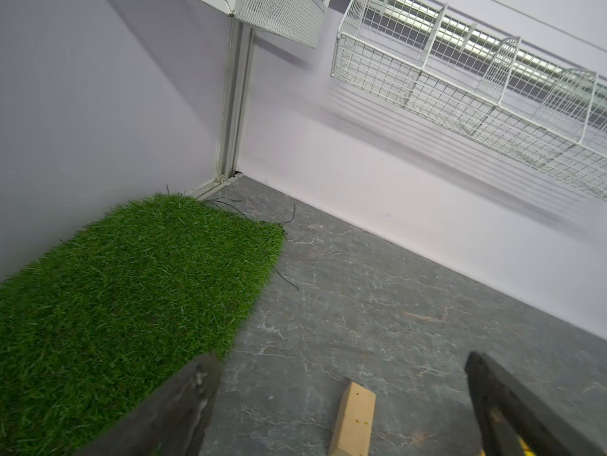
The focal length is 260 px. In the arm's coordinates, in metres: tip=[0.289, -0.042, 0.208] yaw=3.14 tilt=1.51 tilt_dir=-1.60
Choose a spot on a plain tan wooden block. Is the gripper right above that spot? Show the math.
Plain tan wooden block: at (353, 426)
Where the gripper would land: below the image
Offset right in the image: about 0.082 m
Offset up in the image: about 0.062 m
Image right, in the arm's axes = (cos(yaw), sin(yaw)) = (cos(3.14), sin(3.14)) = (-1.000, 0.002)
Image up, in the arm's axes = (-sin(yaw), cos(yaw)) = (-0.002, -1.000)
Move = offset right * image right + offset up * image up = 0.082 * (-1.000, 0.002) + 0.062 * (-0.002, -1.000) = (-0.082, -0.062) m
Target = tip + move = (0.289, -0.042) + (-0.082, -0.062) = (0.207, -0.104) m
Length of the move = sqrt((-0.082)^2 + (-0.062)^2) = 0.103 m
Lined up (within 0.02 m)? 0.103 >= 0.02, so no
